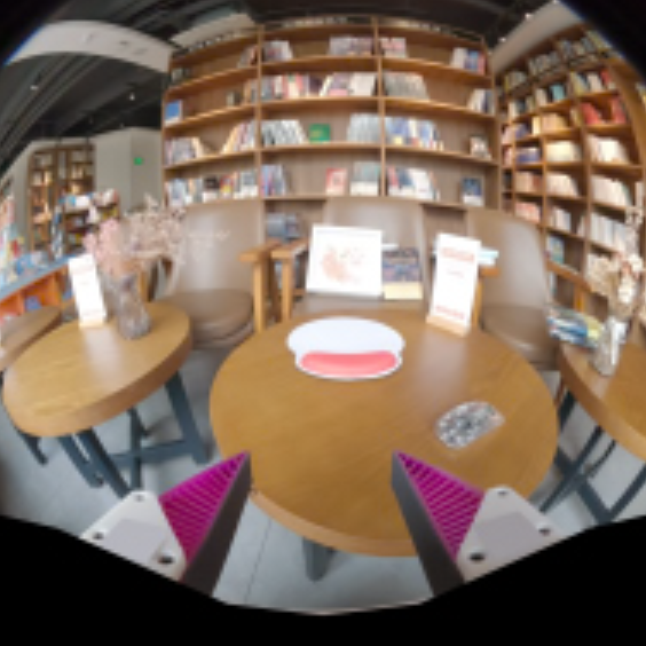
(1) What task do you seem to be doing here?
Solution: You seem to be getting ready to handle the flat items on the round table, such as by moving the patterned grey one onto the white and red pad.
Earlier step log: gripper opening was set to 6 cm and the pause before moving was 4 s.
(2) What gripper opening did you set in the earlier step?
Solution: 6 cm
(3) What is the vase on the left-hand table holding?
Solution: Pinkish dried flowers
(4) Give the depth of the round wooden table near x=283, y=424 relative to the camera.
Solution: Estimated at 0.40 m.
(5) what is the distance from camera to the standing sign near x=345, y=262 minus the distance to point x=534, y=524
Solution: The standing sign near x=345, y=262 sits 1.16 m further back.
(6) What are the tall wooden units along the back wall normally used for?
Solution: They are normally used for storing and displaying books.
